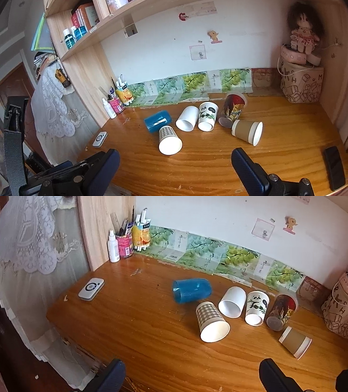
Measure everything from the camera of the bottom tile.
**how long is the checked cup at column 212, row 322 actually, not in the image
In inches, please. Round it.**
4

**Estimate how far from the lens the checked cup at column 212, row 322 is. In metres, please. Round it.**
0.35

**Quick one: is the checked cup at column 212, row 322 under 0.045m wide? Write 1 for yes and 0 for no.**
0

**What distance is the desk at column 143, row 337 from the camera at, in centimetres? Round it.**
37

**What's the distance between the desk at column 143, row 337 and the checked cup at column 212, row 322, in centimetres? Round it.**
17

